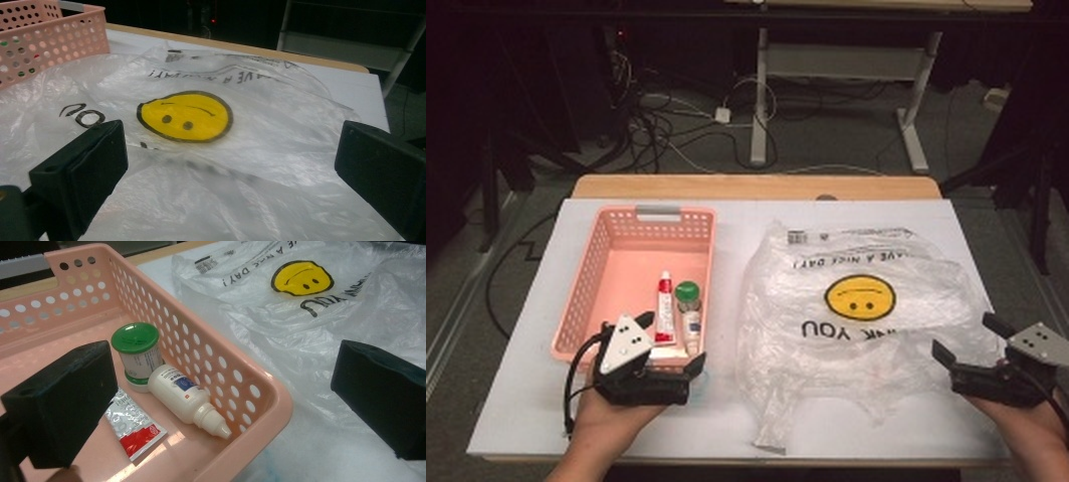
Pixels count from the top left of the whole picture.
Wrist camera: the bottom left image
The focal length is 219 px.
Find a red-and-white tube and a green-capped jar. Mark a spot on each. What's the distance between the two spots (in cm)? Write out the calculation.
Red-and-white tube: pixel (133, 423), depth: about 17.9 cm
Green-capped jar: pixel (137, 354), depth: about 17.7 cm
Offset across the image: about 5.6 cm
Depth offset = 17.9 - 17.7 = 0.2 cm
Distance = sqrt(offset across the image^2 + depth offset^2) = sqrt(5.6^2 + 0.2^2) = 5.6 cm
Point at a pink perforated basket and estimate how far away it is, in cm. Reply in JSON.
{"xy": [236, 387], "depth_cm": 14.5}
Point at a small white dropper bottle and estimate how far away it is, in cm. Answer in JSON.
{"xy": [186, 397], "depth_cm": 17.1}
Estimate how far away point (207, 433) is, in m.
0.181
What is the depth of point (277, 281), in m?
0.350
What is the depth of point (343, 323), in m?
0.285
